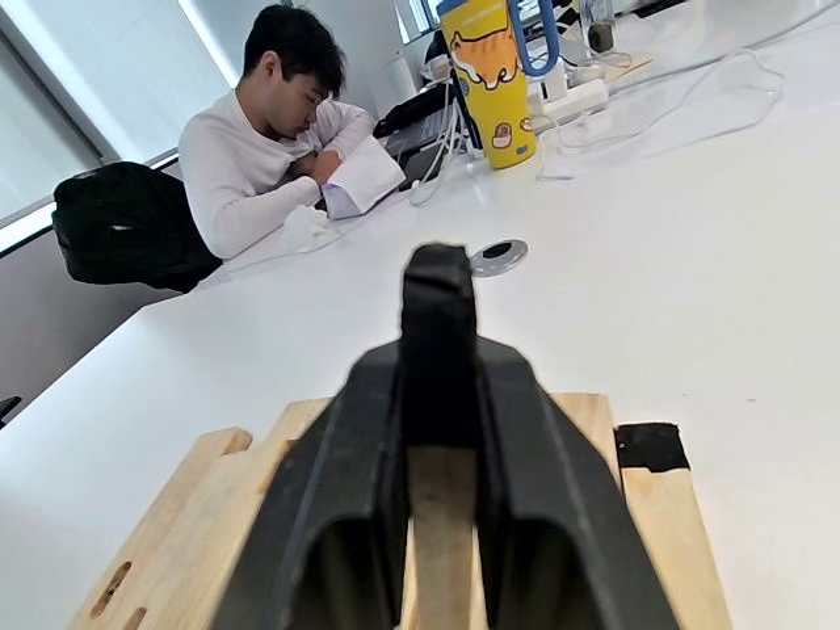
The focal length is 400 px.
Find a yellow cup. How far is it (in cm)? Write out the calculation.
Position in the image: (477, 26)
Endpoints: (462, 88), (523, 71)
Size in pixels = sqrt((523 - 462)^2 + (88 - 71)^2) = 63 px
Actual size: about 7.7 cm
Depth = focal length * actual size / size in pixels = 400 * 7.7 / 63 = 48.9 cm
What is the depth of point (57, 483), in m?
0.389
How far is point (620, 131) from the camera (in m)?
0.485
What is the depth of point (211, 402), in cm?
38.4
